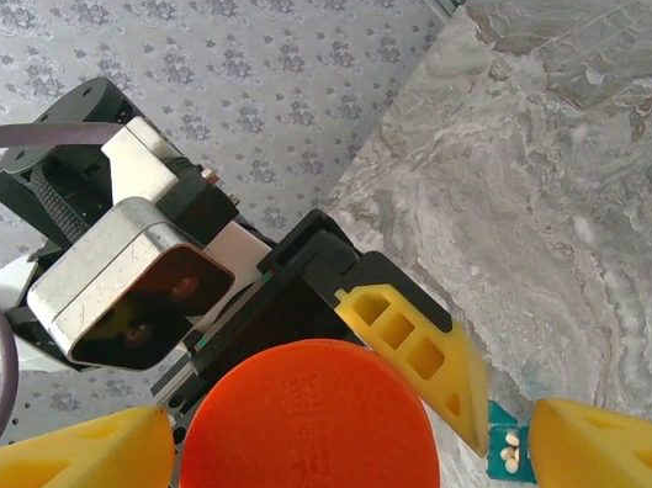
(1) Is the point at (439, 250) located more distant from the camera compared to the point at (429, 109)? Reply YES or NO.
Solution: NO
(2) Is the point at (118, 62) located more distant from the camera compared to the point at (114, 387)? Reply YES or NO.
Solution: NO
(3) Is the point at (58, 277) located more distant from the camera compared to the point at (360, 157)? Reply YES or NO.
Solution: NO
